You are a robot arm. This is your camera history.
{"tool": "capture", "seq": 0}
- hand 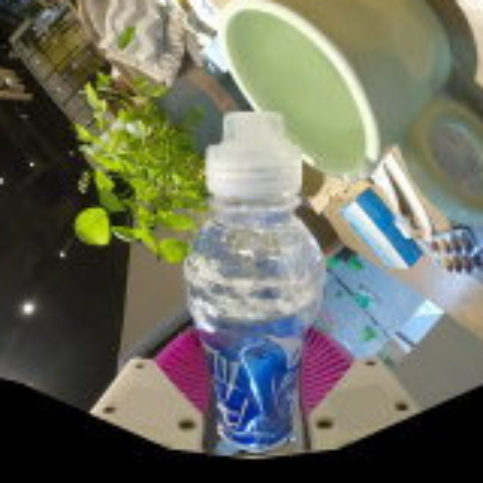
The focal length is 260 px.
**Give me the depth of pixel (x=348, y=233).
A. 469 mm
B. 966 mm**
A. 469 mm

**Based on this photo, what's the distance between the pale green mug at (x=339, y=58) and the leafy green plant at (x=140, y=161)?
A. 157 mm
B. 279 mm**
B. 279 mm

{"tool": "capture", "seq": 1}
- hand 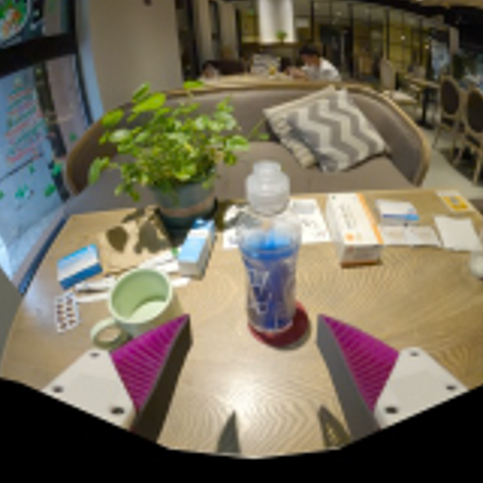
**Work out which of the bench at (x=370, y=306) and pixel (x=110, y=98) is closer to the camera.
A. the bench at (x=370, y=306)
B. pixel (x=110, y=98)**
A. the bench at (x=370, y=306)

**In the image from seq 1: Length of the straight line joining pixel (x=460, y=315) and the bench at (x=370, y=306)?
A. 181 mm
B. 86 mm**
A. 181 mm

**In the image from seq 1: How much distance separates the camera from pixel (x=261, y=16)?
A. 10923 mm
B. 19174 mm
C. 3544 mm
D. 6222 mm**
C. 3544 mm

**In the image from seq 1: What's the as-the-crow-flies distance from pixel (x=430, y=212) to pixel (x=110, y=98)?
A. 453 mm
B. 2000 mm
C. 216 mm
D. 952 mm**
B. 2000 mm

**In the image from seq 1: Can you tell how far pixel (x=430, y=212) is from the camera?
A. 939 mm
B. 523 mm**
B. 523 mm

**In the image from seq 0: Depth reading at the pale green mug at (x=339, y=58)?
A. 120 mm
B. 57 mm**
B. 57 mm

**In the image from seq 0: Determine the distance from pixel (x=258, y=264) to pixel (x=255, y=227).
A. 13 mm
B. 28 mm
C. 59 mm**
A. 13 mm

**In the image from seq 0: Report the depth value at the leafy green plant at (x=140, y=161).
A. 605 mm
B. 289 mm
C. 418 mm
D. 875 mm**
B. 289 mm

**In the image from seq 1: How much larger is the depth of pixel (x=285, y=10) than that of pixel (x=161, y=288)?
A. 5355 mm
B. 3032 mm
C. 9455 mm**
B. 3032 mm

